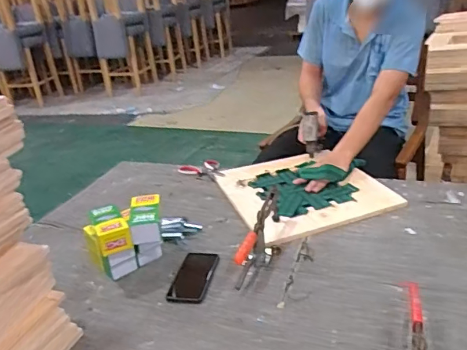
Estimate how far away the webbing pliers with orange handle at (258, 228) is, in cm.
105.4
